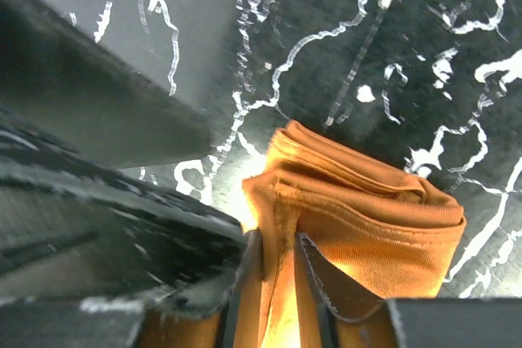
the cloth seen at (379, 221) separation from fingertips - 4.5 cm
